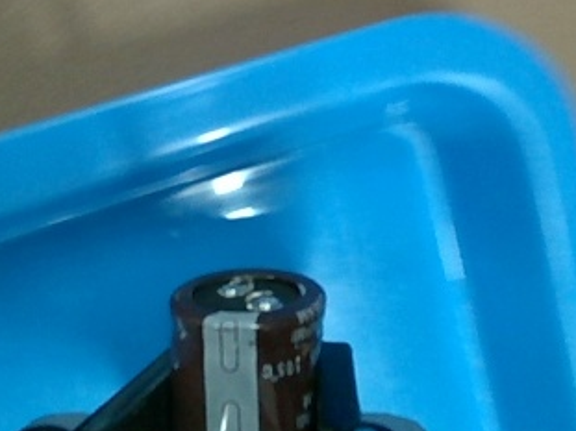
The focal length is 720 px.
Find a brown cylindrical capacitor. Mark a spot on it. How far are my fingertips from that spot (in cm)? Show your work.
Where the fingertips would meet: pixel (249, 410), depth ~ 16.4 cm
Brown cylindrical capacitor: pixel (245, 324), depth ~ 12.2 cm
Ahead = object depth - fingertip depth = 12.2 - 16.4 = -4.2 cm
Right of the fingertips ~ 0.2 cm
Down from the fingertips ~ -3.1 cm
Distance = sqrt(ahead**2 + right**2 + down**2) = sqrt((-4.2)**2 + 0.2**2 + (-3.1)**2) = 5.2 cm
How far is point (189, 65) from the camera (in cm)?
16.4
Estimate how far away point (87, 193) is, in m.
0.133
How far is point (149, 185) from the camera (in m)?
0.160
